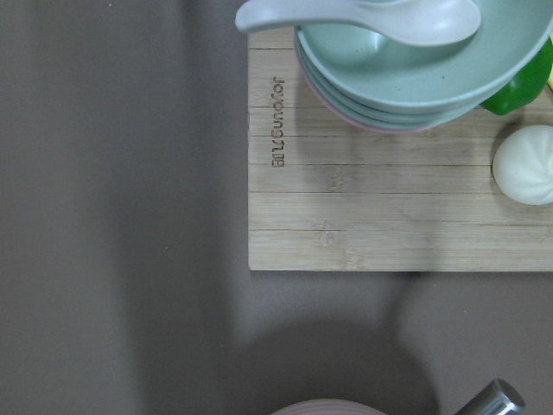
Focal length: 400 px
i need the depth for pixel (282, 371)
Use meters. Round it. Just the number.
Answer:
0.34
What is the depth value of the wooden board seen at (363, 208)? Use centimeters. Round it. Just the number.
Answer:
33
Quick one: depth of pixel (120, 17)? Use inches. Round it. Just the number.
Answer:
13
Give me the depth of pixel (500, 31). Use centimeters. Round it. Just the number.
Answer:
23
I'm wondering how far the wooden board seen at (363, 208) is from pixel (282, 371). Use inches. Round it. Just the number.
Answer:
6
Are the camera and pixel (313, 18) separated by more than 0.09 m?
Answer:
yes
